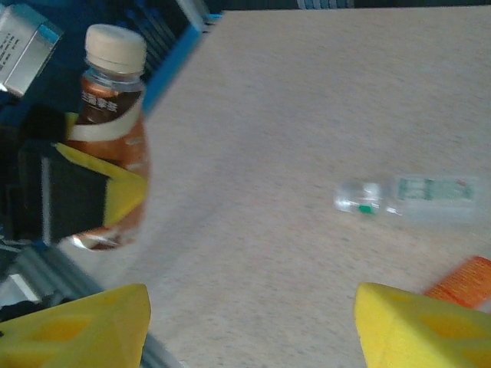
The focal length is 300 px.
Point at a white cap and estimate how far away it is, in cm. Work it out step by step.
Location: (116, 49)
Endpoints: (111, 70), (119, 27)
Apparent size = √((119 - 111)² + (70 - 27)²) = 44 px
True size ≈ 2.8 cm
Depth = focal length · true size / apparent size = 300 · 2.8 / 44 = 19.1 cm
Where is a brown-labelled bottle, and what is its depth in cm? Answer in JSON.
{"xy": [108, 130], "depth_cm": 19.6}
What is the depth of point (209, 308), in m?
0.44
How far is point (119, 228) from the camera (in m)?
0.23
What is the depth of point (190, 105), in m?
0.67
